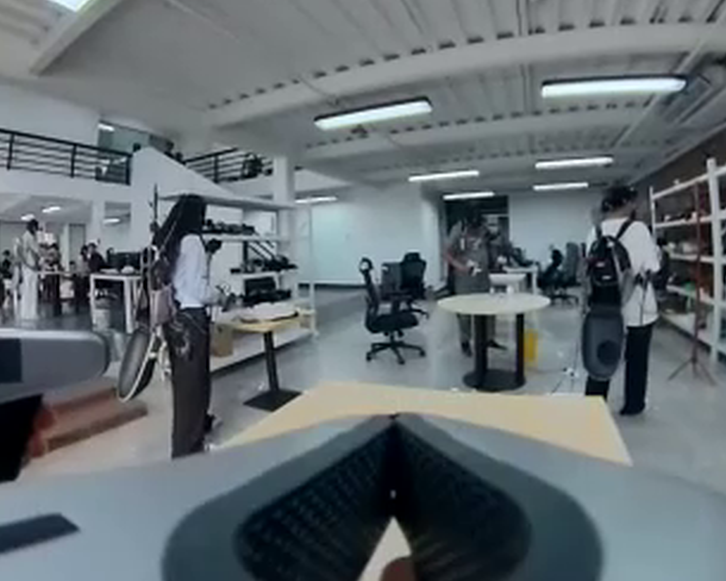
Of the spot at column 558, row 420 and the spot at column 634, row 401, the one farther from the camera is the spot at column 634, row 401.
The distance between the lens and the spot at column 715, row 327 is 2.6 metres.
The spot at column 255, row 322 appears at a camera distance of 2.7 metres.
From the lens, the spot at column 562, row 115 is about 3.7 metres away.
From where the picture was taken, the spot at column 672, row 398 is about 2.2 metres away.
The spot at column 408, row 320 appears at a camera distance of 4.0 metres.
